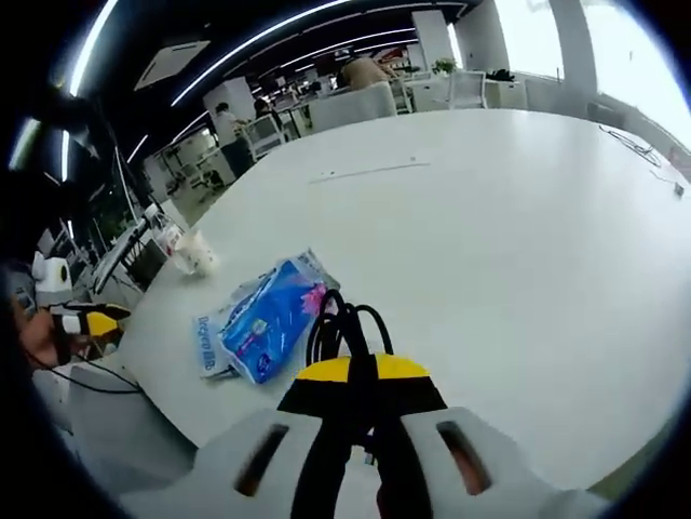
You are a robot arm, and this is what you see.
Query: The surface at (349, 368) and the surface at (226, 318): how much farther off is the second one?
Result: The surface at (226, 318) sits deeper in the scene than the surface at (349, 368), by 187mm.
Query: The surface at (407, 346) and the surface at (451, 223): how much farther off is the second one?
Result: The surface at (451, 223) sits deeper in the scene than the surface at (407, 346), by 101mm.
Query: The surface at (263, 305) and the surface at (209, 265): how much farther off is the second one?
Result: The surface at (209, 265) sits deeper in the scene than the surface at (263, 305), by 144mm.
